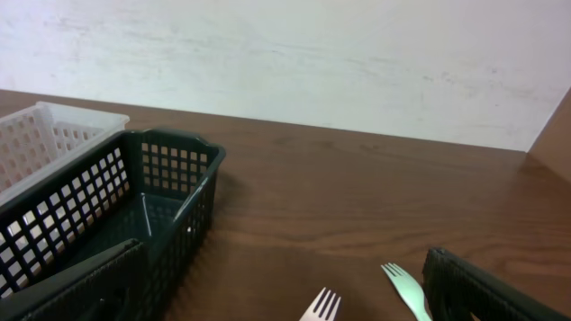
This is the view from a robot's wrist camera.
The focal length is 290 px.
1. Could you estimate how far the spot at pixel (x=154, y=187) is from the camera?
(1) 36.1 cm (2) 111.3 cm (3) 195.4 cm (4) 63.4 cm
1
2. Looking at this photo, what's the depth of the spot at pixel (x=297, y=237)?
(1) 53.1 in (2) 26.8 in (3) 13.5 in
3
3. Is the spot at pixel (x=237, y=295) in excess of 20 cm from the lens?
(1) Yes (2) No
1
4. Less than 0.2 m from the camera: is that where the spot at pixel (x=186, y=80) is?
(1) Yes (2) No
2
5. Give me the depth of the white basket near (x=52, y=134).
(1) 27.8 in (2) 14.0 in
2
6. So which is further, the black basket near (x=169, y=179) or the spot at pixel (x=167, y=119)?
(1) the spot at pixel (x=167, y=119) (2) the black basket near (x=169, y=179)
1
